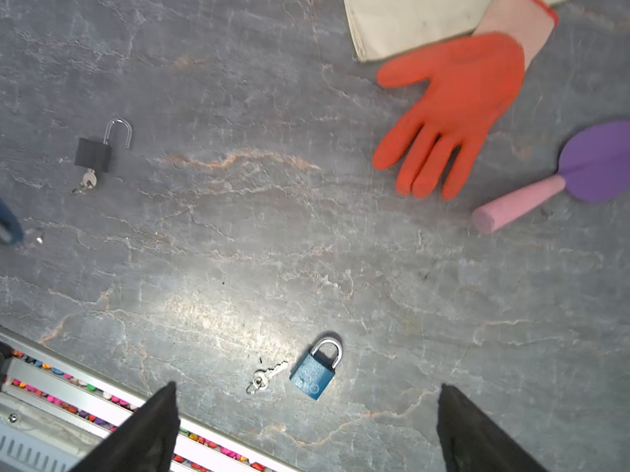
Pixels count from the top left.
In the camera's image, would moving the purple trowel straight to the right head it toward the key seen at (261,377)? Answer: No
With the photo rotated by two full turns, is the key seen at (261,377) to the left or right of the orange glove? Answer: Left
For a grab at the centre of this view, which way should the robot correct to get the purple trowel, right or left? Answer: Right
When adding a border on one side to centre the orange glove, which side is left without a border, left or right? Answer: Left
